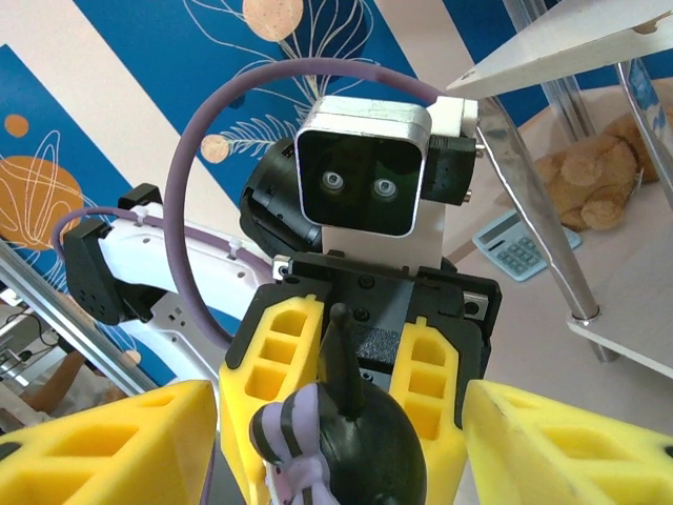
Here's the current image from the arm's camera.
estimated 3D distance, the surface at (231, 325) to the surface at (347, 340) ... 752 mm.
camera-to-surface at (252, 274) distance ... 312 mm.
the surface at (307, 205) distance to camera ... 155 mm.
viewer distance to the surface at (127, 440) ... 71 mm.
